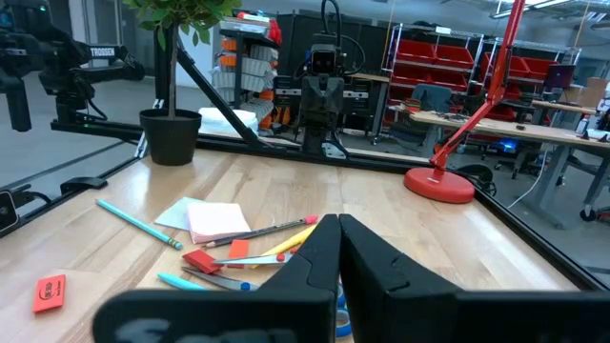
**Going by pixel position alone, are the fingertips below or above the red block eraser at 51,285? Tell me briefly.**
The fingertips appear above the red block eraser at 51,285 in the photo.

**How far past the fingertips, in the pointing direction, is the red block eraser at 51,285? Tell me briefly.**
Close to 5.5 inches.

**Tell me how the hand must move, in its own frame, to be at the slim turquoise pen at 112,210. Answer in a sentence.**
Using the gripper's own axes, the move from the fingertips to the slim turquoise pen at 112,210 is 11.2 inches left, 5.7 inches down and 11.4 inches forward.

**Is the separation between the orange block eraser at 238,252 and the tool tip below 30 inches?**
yes

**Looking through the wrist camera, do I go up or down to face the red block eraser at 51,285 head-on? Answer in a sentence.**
Go down.

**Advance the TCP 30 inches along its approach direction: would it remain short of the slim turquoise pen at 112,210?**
no

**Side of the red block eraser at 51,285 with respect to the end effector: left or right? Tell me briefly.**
Going by the photo, left.

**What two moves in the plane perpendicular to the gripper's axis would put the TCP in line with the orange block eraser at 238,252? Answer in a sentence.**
The gripper should go 3.7 inches left and 6.7 inches down.

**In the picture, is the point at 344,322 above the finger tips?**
No.

